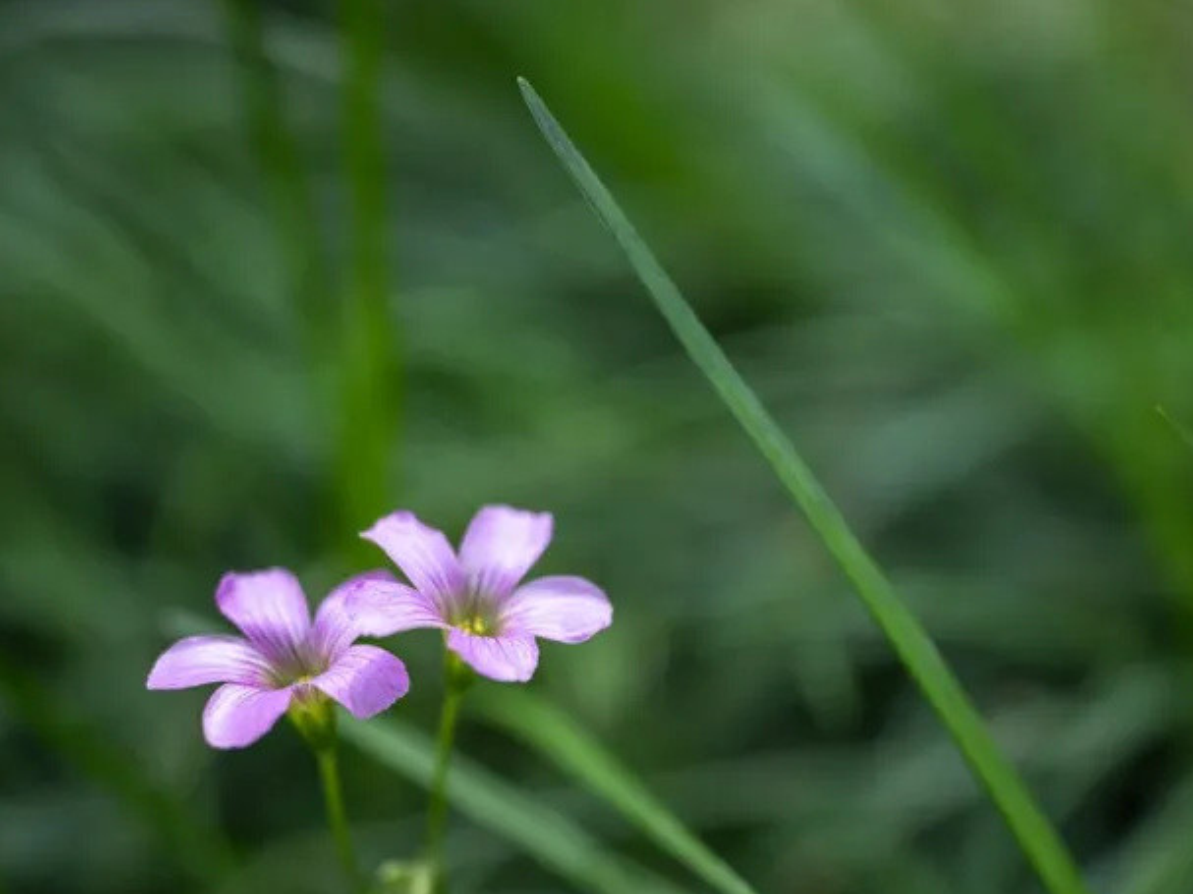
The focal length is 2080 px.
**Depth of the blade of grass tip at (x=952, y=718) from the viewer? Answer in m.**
0.126

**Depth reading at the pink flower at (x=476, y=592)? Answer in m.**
0.131

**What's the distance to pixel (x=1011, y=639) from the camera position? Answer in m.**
0.206

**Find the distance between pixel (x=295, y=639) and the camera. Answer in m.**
0.127

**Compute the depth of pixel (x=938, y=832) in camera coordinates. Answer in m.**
0.197

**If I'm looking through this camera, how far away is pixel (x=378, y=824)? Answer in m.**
0.188

